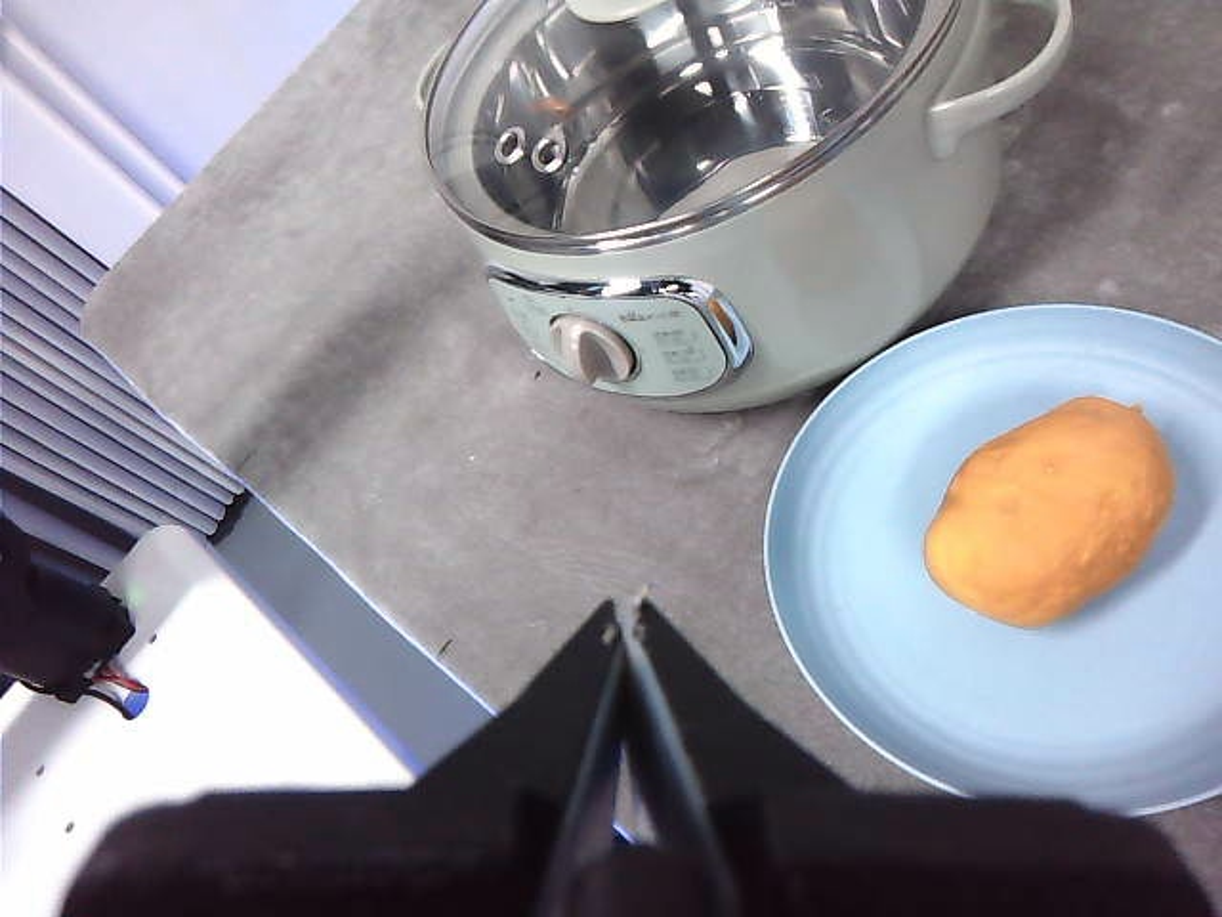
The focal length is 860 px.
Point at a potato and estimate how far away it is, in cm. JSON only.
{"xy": [1049, 511], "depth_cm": 28.6}
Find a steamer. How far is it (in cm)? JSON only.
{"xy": [842, 249], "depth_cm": 32.8}
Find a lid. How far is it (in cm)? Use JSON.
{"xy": [629, 134], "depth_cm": 47.4}
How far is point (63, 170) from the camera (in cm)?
126.8
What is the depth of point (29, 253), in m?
1.296
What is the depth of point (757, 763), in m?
0.084
